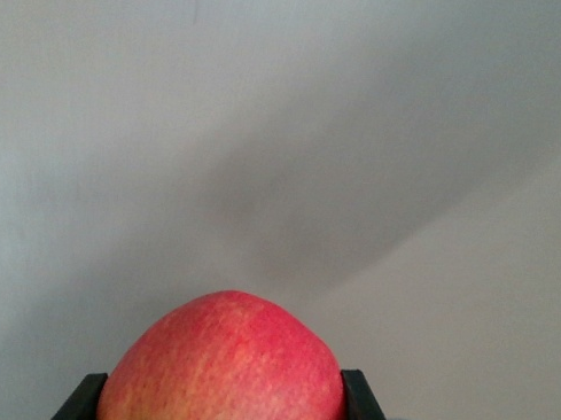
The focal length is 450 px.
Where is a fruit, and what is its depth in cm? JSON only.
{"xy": [224, 403], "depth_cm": 11.4}
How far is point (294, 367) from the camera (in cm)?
12.7
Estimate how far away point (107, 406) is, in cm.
12.7
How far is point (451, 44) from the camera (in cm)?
21.3
